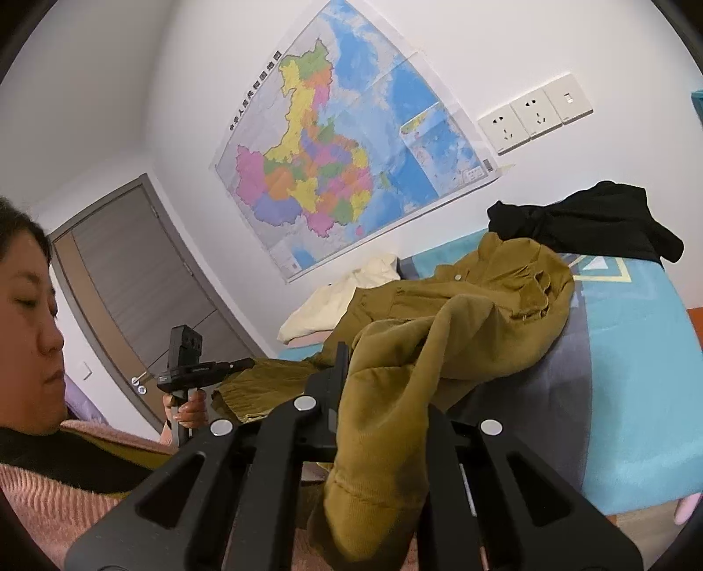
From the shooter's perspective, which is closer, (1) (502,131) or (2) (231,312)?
(1) (502,131)

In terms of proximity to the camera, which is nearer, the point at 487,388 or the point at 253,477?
the point at 253,477

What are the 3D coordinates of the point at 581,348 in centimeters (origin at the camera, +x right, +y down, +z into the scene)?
(25.1, 7.0, 21.2)

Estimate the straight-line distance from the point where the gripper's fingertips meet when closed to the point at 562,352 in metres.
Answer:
0.257

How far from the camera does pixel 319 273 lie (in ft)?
3.287

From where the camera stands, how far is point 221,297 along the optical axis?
1.727 meters

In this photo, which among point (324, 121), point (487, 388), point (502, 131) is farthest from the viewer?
point (324, 121)

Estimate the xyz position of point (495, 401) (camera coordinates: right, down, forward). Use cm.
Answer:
(15.3, 12.6, 24.4)

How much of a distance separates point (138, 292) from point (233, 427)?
6.048ft

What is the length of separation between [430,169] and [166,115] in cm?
151.4

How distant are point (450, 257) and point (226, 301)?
157.6 centimetres

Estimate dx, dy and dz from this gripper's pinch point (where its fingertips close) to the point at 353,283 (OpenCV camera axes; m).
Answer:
(-0.002, -0.039, 0.577)

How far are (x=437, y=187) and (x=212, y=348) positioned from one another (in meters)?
1.660

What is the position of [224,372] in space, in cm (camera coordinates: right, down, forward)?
(-19.8, 13.5, 36.9)

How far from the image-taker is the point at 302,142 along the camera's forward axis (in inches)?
28.36

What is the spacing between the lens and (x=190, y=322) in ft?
5.051

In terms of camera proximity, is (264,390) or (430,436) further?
(264,390)

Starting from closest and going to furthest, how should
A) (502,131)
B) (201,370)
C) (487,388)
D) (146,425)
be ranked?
(487,388)
(201,370)
(502,131)
(146,425)

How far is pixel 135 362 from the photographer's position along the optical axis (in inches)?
48.09

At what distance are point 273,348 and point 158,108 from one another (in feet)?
5.801

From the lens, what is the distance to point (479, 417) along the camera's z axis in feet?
0.786

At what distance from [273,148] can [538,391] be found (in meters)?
0.924

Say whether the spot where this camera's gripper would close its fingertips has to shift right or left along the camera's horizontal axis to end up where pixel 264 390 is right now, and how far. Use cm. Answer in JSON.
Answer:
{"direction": "left", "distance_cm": 12.8}

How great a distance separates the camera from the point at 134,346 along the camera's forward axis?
1236 mm

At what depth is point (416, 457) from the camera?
62mm

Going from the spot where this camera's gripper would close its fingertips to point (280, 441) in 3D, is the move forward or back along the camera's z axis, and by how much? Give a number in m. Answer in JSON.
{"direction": "back", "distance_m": 0.065}

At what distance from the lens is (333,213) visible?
2.638 feet
